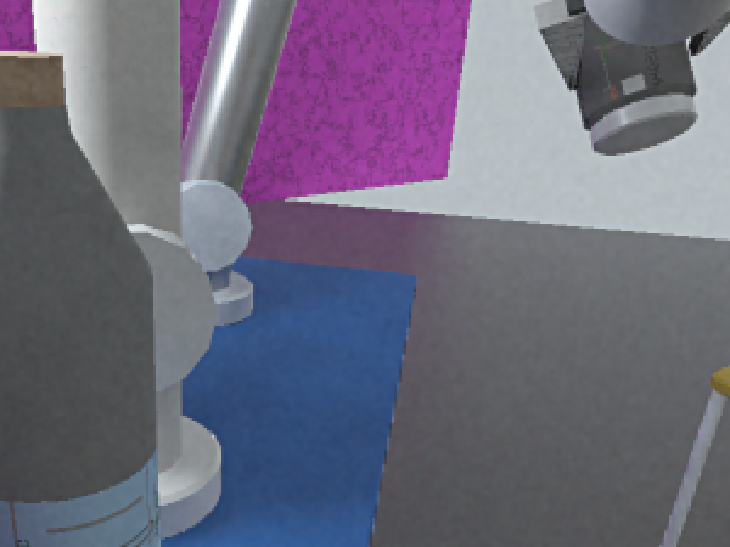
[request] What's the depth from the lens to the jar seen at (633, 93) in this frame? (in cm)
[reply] 55.6cm
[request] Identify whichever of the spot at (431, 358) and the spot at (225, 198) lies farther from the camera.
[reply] The spot at (431, 358)
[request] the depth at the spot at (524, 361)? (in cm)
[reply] 274.1cm
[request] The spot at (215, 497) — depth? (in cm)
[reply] 51.8cm
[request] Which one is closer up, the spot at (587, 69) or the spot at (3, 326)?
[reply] The spot at (3, 326)
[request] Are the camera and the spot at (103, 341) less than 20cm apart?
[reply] No
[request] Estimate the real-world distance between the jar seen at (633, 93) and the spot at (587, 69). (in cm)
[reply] 4.0cm
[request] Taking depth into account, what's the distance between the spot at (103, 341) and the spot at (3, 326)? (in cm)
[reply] 3.5cm
